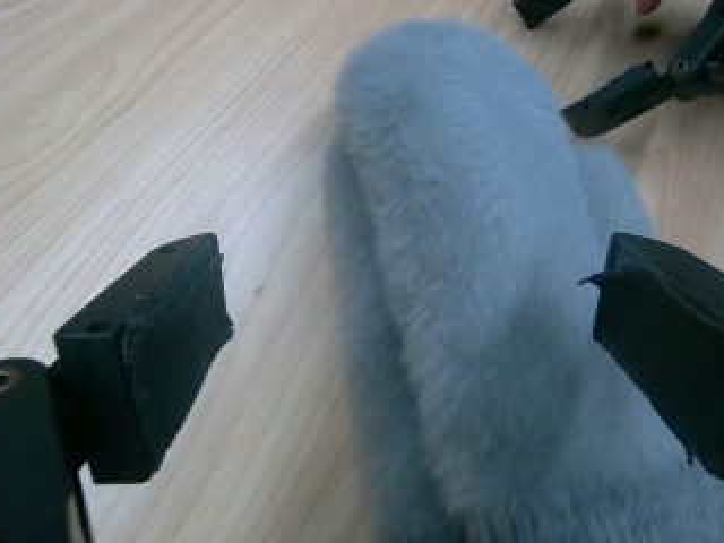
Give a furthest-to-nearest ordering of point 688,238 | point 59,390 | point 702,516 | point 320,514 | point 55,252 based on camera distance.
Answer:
1. point 688,238
2. point 55,252
3. point 320,514
4. point 702,516
5. point 59,390

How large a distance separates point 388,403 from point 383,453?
1.6cm

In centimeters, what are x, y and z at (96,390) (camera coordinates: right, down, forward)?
(-3.8, 1.7, 7.1)

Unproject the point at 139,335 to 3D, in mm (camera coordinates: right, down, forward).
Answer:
(-32, 9, 72)

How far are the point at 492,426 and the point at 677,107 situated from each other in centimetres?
23.2

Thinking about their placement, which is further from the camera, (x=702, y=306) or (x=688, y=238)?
(x=688, y=238)

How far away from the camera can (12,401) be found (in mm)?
64

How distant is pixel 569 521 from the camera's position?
0.100m

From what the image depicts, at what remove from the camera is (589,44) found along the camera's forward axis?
0.867 ft

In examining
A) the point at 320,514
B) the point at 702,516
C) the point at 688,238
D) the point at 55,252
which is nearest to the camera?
the point at 702,516

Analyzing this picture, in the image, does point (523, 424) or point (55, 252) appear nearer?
point (523, 424)

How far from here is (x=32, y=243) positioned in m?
0.184

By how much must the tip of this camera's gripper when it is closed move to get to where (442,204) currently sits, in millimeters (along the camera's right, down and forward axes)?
(9, -26, 30)

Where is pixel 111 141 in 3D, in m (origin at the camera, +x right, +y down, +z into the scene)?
(-0.104, -0.054, 0.206)

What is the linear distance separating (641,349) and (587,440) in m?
0.032

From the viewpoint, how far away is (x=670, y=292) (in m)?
0.080

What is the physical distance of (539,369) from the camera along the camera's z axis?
0.375 feet

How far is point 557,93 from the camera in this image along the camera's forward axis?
9.67 inches

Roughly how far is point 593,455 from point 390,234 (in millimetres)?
80

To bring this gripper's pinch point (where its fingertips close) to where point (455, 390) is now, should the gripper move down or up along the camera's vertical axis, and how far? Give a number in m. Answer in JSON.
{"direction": "down", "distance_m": 0.021}

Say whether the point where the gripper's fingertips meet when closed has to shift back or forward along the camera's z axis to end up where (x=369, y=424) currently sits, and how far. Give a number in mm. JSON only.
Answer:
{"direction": "forward", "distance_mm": 54}

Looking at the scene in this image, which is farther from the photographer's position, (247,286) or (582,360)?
(247,286)

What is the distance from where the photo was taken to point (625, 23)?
27.5 centimetres

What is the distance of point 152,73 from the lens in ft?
0.733

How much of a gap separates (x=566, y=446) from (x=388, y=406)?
0.069m

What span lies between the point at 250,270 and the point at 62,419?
12.5 centimetres

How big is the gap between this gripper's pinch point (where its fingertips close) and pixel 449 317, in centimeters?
1.5
